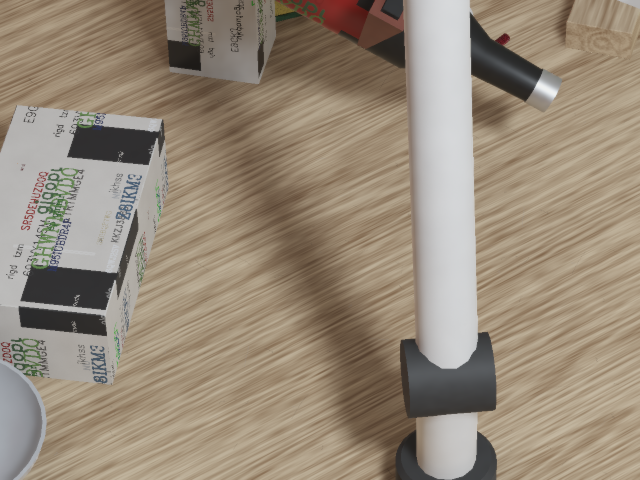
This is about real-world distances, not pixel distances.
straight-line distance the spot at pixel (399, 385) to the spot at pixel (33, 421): 0.3 meters
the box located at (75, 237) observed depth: 2.1 meters
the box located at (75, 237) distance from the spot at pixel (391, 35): 0.3 meters
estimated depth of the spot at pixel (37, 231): 2.1 meters
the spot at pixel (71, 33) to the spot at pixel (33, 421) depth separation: 0.3 meters
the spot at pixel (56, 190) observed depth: 2.2 meters
